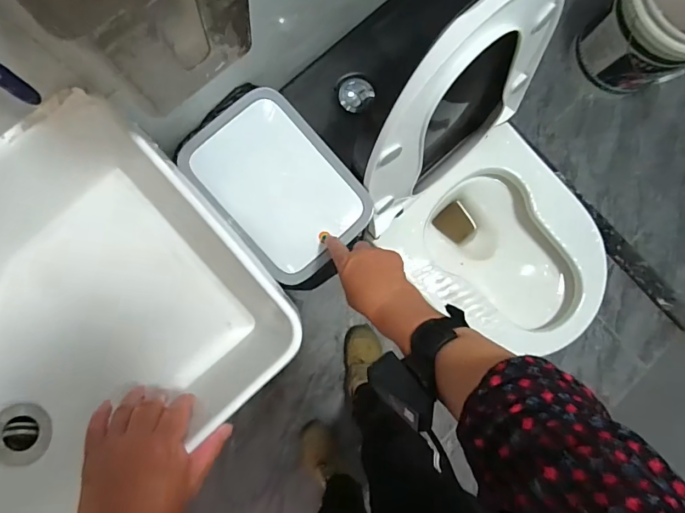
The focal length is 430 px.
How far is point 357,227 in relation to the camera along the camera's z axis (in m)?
0.610

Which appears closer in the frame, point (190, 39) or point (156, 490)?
point (190, 39)

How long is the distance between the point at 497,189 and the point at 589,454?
33.01 inches

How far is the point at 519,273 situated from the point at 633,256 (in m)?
0.447

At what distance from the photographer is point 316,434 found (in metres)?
1.170

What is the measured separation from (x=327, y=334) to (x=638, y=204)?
3.212 ft

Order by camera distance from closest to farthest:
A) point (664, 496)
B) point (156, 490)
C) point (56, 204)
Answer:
point (664, 496), point (156, 490), point (56, 204)

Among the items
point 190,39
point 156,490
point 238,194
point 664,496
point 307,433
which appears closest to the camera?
point 664,496

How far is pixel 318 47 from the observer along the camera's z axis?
66.3cm

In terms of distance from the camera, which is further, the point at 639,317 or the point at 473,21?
the point at 639,317

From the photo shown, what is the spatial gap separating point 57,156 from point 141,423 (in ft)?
0.828

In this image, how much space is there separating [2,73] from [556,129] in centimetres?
130.2

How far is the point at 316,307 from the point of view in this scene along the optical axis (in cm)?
118.6

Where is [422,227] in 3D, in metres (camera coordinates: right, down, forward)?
(0.172, -0.064, 0.917)

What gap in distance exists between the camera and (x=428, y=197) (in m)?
0.908

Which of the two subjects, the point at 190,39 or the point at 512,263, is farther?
the point at 512,263

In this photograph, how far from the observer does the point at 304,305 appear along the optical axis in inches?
46.56

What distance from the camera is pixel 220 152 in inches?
24.09

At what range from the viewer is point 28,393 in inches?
18.37

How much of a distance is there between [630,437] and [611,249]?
1151 millimetres

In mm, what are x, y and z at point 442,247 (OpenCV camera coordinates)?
(238, -25, 1016)

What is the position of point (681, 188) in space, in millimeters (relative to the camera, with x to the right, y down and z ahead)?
(1003, -205, 1243)

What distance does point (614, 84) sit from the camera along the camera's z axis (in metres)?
1.174
